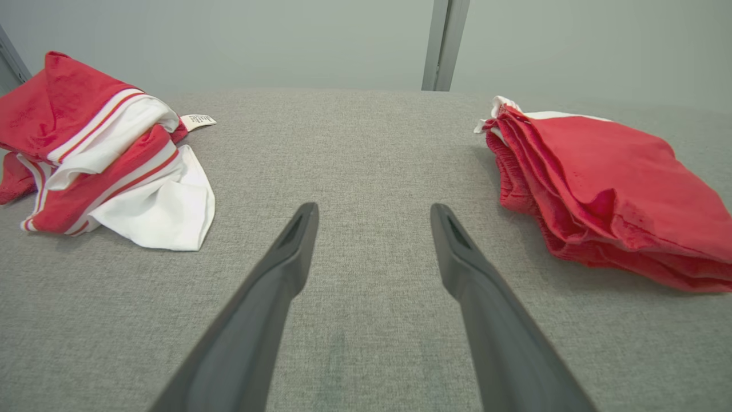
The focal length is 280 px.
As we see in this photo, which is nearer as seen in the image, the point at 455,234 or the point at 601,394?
the point at 455,234

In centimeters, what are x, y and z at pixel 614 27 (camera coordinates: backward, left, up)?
(-63.2, -58.9, 40.6)

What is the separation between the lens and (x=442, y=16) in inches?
24.19

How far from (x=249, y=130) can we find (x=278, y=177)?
96 millimetres

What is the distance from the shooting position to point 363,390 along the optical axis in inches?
5.40

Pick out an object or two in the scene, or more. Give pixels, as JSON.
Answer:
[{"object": "garment", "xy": [617, 189]}]

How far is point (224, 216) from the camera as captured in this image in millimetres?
208

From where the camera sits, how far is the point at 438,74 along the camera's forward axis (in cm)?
69.4

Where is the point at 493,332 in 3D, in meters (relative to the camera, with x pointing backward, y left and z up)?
(-0.062, -0.029, -0.030)

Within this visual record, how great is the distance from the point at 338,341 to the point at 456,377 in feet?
0.210

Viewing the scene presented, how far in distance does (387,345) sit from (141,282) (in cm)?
15.4

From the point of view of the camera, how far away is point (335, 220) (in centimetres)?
20.7

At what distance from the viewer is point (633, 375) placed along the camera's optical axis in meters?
0.143

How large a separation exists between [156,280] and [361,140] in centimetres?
20.4

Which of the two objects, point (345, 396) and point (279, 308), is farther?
point (345, 396)

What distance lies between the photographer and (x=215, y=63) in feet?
2.137

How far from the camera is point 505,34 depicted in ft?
2.099

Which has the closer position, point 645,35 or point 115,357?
point 115,357
